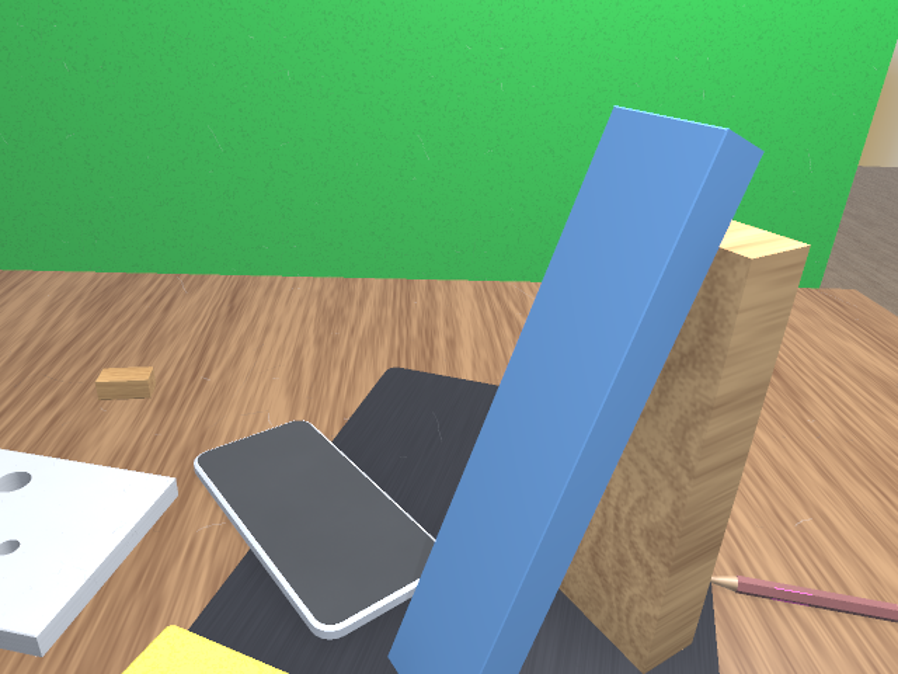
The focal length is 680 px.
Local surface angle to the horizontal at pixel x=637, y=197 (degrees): 69 degrees
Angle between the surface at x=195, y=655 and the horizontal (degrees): 0 degrees
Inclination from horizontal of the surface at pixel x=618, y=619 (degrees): 90 degrees
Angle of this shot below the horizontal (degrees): 26 degrees
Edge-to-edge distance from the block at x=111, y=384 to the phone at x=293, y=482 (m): 0.090 m
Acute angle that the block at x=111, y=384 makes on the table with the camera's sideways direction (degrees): 10 degrees
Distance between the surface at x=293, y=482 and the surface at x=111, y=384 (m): 0.166 m
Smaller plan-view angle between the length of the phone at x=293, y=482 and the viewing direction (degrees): 40 degrees
